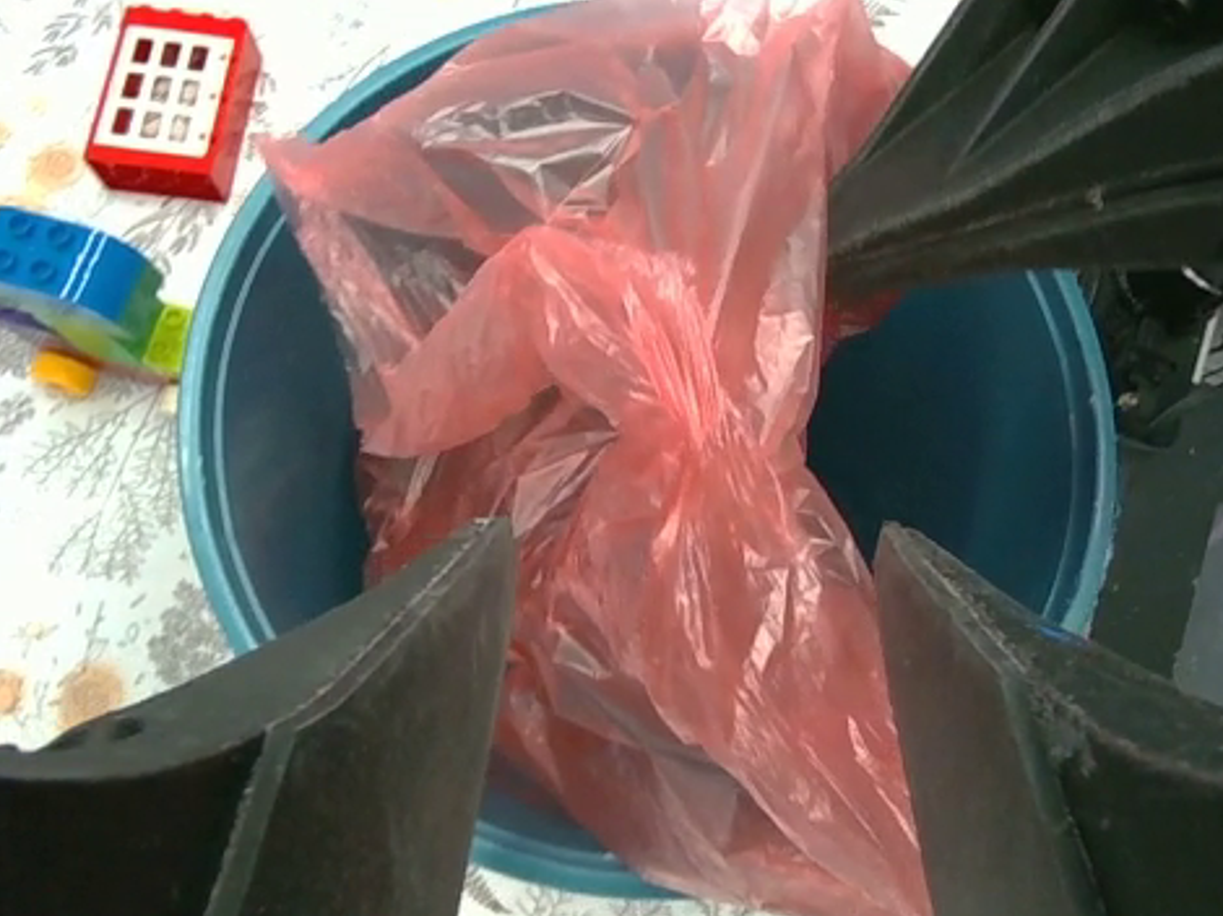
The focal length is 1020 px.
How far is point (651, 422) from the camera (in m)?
0.173
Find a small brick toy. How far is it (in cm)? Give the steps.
Position in the image: (178, 100)
Edges: (153, 190), (197, 14)
Size in pixels = sqrt((197 - 153)^2 + (190 - 14)^2) = 181 px
True size ≈ 10.1 cm
Depth = focal length * true size / size in pixels = 1020 * 10.1 / 181 = 56.9 cm
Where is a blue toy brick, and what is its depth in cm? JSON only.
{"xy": [42, 269], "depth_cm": 40.0}
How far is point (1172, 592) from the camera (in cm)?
56.7
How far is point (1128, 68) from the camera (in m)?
0.174
